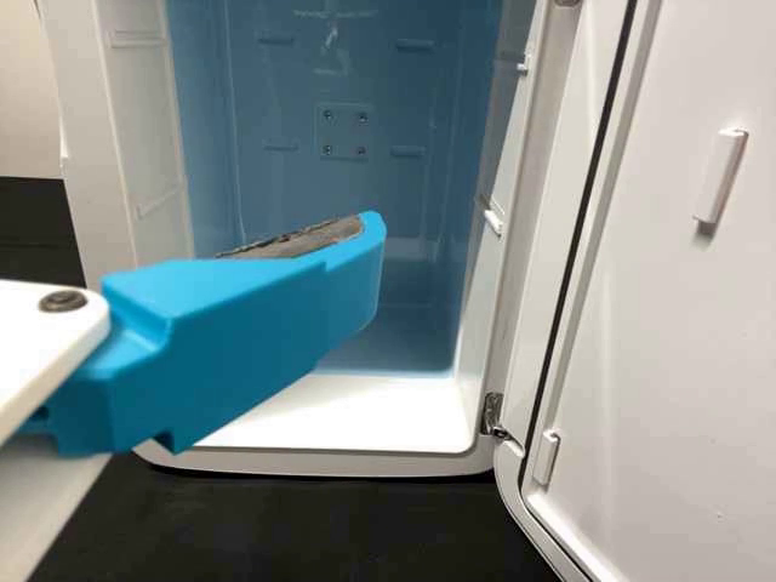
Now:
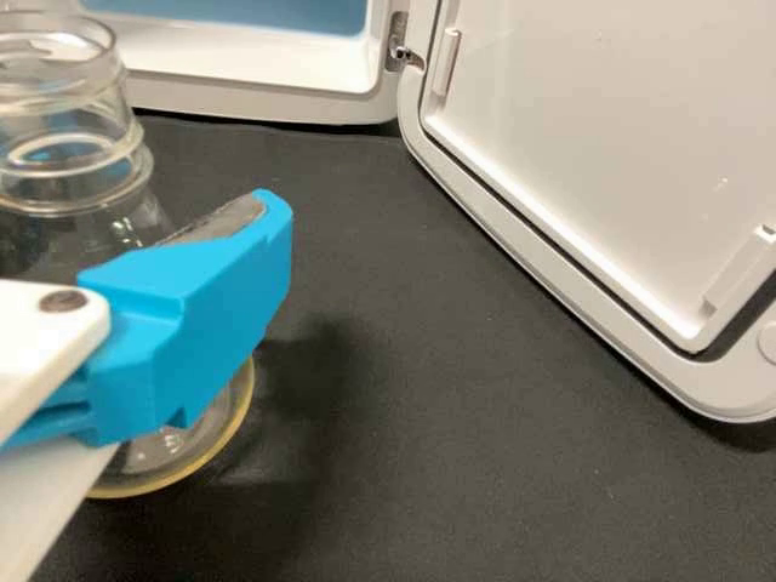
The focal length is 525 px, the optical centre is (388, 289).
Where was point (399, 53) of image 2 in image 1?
[495, 431]
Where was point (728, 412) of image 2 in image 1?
out of view
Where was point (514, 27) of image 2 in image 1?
[622, 460]
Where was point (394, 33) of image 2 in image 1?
[489, 407]
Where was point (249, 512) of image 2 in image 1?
out of view
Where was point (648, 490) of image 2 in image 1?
out of view
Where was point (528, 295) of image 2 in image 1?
out of view
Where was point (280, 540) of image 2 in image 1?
out of view
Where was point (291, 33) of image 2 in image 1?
[385, 373]
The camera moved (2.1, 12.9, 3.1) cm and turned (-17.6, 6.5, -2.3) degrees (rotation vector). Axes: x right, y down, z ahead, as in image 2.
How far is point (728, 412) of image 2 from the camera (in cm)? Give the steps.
In image 1: out of view, so can't triangulate
Depth by eye ≈ 20.6 cm
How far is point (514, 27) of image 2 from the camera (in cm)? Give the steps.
In image 1: (622, 460)
Lens distortion: small
Corrected for the turn = (622, 460) rotated by (17.6, -6.5, 2.3) degrees = (541, 297)
Shift in y = 297 − 27 = 270 px
Pixels from centre = 297 − 289 = 8 px
Depth = (focal length × move down − pixels from centre × move ahead) ÷ shift = (525 × 12.9 − 8 × 3.1) ÷ 270 = (6772.5 − 24.8) ÷ 270 = 6747.7 ÷ 270 = 25.0 cm
